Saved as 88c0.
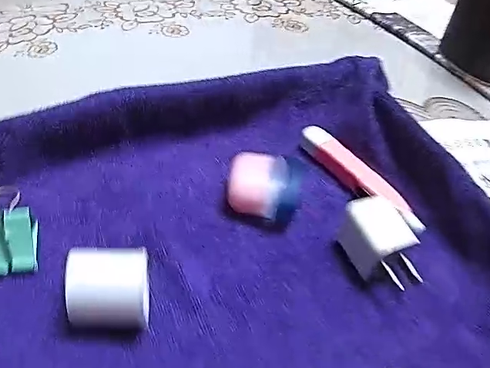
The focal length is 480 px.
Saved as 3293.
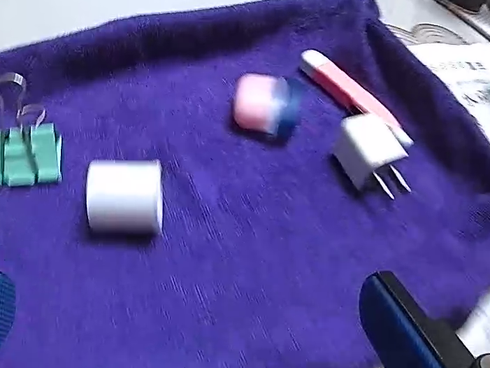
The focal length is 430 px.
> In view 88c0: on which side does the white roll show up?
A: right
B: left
B
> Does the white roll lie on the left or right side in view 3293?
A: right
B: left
B
